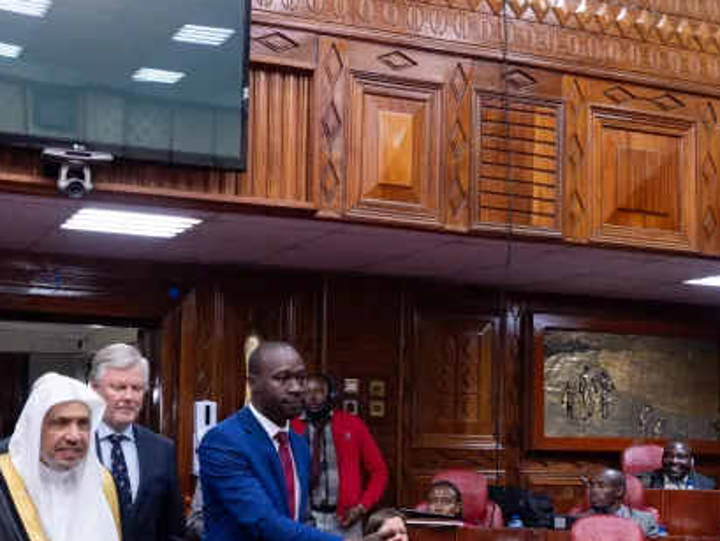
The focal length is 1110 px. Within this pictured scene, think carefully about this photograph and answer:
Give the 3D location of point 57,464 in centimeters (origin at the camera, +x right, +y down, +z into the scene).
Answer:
(-80, 51, 288)

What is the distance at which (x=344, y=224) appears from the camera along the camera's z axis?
591 cm

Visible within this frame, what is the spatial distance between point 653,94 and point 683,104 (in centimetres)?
22

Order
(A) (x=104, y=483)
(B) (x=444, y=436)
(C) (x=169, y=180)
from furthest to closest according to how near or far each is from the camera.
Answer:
(B) (x=444, y=436)
(C) (x=169, y=180)
(A) (x=104, y=483)

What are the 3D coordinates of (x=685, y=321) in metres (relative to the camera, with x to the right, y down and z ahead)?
(2.59, 0.41, 8.99)

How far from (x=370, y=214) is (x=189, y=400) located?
1909 millimetres

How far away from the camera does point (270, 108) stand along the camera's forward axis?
5755mm

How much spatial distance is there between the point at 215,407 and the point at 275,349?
140 inches

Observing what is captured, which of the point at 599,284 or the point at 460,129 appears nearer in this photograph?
the point at 460,129

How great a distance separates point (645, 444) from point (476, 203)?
10.4 ft

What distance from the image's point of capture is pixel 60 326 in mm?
11962

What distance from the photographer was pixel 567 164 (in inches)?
255

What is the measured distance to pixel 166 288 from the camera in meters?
7.10

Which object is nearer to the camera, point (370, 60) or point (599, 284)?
point (370, 60)

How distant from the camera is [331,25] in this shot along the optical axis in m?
5.94

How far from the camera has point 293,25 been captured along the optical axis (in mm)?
5853

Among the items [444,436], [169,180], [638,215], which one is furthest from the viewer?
[444,436]

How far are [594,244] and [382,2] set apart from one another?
1.82 metres

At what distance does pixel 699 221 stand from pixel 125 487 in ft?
14.4

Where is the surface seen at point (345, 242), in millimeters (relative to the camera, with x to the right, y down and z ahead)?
(-84, -157, 6403)

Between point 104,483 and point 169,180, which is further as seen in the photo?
point 169,180

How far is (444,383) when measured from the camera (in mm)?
7890

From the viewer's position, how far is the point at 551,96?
6477 mm
